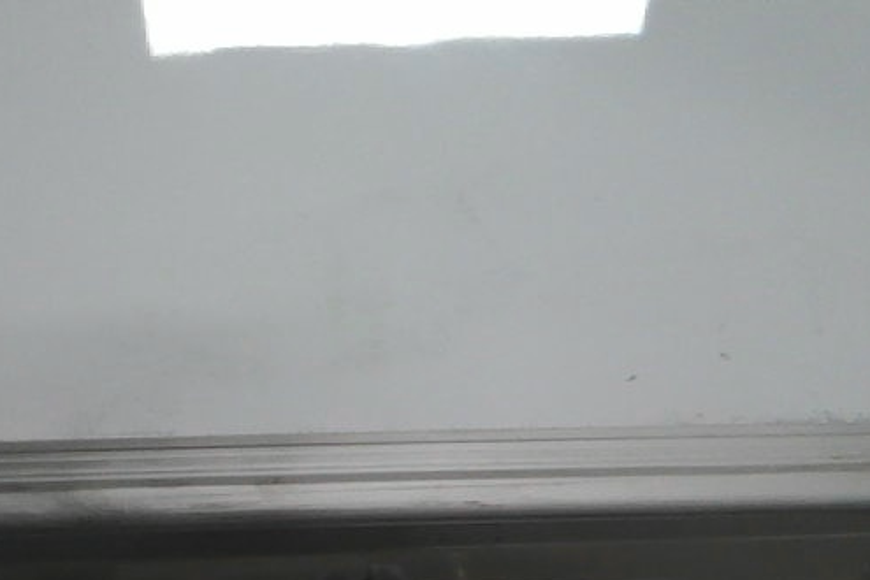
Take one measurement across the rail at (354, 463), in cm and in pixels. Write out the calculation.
Physical span ≈ 1.8 cm
Edge pixels: (354, 436), (355, 515)
Span in pixels = sqrt((355 - 354)^2 + (515 - 436)^2) = 79 px
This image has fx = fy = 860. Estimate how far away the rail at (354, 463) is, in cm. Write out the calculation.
Distance from the camera = focal length * physical span / span in pixels = 860 * 1.8 / 79 = 19.6 cm
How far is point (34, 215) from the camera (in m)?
0.203
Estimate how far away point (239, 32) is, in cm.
20.7
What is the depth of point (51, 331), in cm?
20.2
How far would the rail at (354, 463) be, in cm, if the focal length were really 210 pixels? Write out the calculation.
Distance from the camera = focal length * physical span / span in pixels = 210 * 1.8 / 79 = 4.8 cm
